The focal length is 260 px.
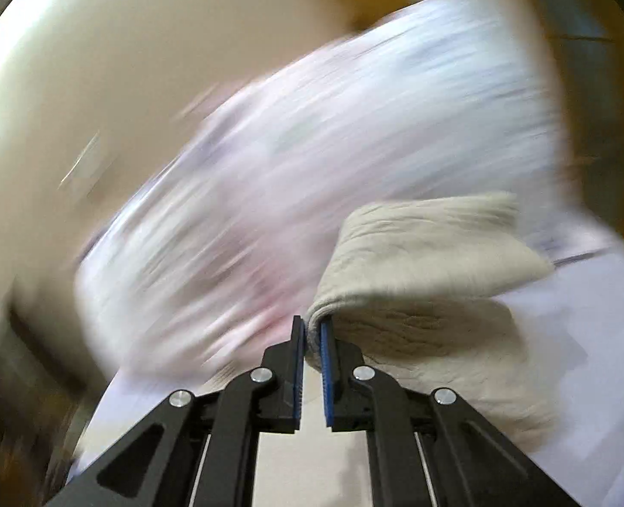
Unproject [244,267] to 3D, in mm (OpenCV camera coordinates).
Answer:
(-95, 19, 367)

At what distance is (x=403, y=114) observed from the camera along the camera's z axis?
21.9 centimetres

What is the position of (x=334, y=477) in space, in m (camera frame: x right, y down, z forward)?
(0.021, 0.213, 0.185)

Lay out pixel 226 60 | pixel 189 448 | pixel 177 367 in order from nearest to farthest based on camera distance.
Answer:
pixel 189 448 < pixel 226 60 < pixel 177 367

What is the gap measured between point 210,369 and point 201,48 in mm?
544

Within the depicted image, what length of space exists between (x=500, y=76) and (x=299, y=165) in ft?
0.826

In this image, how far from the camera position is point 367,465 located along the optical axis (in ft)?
0.600

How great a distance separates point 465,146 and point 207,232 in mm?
334

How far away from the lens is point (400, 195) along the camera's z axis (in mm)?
245

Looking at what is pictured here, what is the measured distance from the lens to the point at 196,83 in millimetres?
346

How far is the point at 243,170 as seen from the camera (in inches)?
12.60

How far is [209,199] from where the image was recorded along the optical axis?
13.70 inches

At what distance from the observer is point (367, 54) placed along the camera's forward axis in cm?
22.5

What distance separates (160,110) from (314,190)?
1.148ft

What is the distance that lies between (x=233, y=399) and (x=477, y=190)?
26.6 cm

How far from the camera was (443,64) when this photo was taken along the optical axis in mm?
193

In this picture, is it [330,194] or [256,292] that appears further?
[256,292]

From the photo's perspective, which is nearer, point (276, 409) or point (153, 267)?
point (276, 409)

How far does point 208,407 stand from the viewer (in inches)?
2.51

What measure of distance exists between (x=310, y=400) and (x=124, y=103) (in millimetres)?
607

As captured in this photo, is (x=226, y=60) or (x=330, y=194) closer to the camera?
(x=330, y=194)

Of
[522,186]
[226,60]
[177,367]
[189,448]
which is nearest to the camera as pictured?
[189,448]

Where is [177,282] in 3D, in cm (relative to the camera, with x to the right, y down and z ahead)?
(-20.2, 4.3, 35.7)
